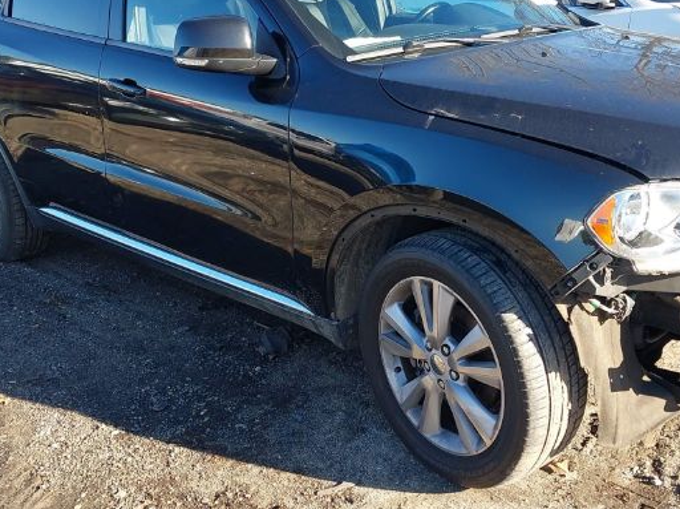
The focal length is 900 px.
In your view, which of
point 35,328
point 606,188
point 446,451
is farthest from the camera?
point 35,328

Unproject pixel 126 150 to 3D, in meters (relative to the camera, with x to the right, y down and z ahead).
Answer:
(-0.95, -0.46, 4.02)

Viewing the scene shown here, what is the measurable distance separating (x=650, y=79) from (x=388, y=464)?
166 cm

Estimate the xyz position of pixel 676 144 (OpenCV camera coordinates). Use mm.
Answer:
(980, -321, 2592)

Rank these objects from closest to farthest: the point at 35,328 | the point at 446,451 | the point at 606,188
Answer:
1. the point at 606,188
2. the point at 446,451
3. the point at 35,328

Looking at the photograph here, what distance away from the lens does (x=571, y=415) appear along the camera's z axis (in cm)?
292

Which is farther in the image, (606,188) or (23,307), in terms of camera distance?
(23,307)

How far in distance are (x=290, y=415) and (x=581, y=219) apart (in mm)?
1617

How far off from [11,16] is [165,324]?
181cm

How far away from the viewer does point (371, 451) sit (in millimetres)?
3433

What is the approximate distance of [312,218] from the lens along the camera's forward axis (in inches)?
130

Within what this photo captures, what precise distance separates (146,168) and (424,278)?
1536 mm

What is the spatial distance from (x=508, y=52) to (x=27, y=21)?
256 cm

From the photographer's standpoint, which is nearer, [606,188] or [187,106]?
[606,188]

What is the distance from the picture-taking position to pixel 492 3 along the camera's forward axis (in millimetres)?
3952

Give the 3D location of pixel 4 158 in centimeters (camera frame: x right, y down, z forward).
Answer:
(-183, -52, 496)

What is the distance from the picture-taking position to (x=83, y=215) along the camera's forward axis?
4.55m

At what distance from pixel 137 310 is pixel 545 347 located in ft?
8.46

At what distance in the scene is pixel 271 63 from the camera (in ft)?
10.9

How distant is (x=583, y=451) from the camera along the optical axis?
3361mm

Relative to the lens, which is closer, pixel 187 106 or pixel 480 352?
pixel 480 352

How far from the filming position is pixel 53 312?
477cm

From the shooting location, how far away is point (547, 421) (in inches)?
112
